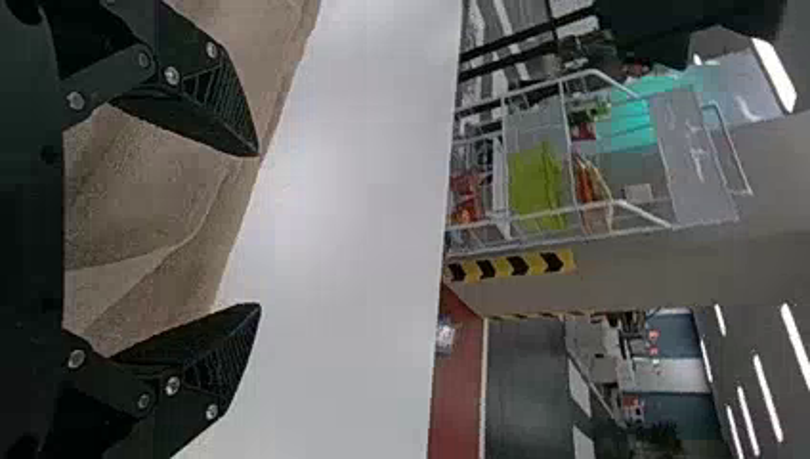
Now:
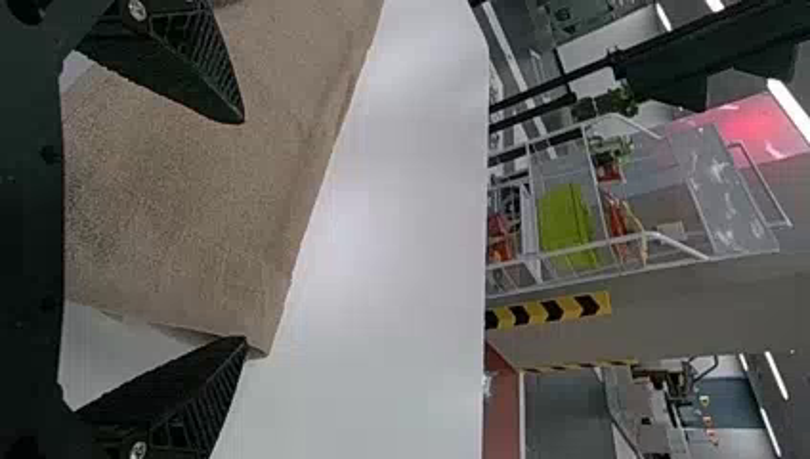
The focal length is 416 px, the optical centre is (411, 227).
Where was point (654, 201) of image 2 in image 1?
[625, 160]
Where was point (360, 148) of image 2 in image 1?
[292, 165]
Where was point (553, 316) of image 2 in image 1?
[518, 271]
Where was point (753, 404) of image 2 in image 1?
[695, 337]
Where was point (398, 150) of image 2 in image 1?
[342, 154]
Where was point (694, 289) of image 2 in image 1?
[654, 251]
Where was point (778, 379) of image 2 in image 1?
[720, 318]
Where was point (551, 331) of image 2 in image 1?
[515, 285]
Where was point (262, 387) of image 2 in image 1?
out of view
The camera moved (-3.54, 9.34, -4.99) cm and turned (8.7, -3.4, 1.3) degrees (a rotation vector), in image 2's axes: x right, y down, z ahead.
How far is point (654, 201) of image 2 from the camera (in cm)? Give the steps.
Same point in image 1: (625, 160)
Lens distortion: small
Without the rotation = (625, 160) rotated by (-8.7, 3.4, -1.3) degrees = (653, 217)
Parallax in y = 217 - 201 = 16 px
Pixels from centre = 217 - 227 = -10 px
Depth = (focal length * move down - pixels from centre * move ahead) / parallax = (416 * 9.34 - (-10) * (-4.99)) / 16 = (3885.44 - 49.9) / 16 = 3835.54 / 16 = 239.7 cm
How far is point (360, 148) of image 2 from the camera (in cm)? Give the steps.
Same point in image 1: (292, 165)
Lens distortion: small
Without the rotation = (292, 165) rotated by (-8.7, 3.4, -1.3) degrees = (319, 231)
Parallax in y = 231 - 148 = 83 px
Pixels from centre = 231 - 227 = 4 px
Depth = (focal length * move down - pixels from centre * move ahead) / parallax = (416 * 9.34 - 4 * (-4.99)) / 83 = (3885.44 - (-19.96)) / 83 = 3905.4 / 83 = 47.1 cm
